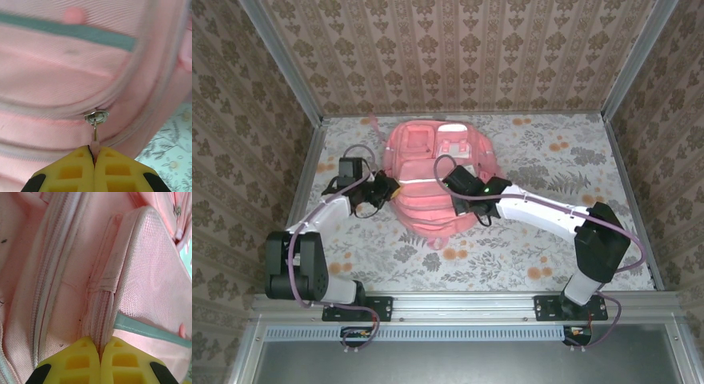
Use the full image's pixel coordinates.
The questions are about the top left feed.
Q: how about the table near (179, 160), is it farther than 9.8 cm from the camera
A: yes
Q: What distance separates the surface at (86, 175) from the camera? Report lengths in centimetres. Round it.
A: 6 cm
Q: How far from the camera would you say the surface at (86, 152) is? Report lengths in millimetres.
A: 84 mm
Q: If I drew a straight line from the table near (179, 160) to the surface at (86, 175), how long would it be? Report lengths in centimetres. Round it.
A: 19 cm
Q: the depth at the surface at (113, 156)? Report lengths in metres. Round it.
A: 0.08 m
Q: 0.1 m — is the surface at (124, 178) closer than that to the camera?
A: yes
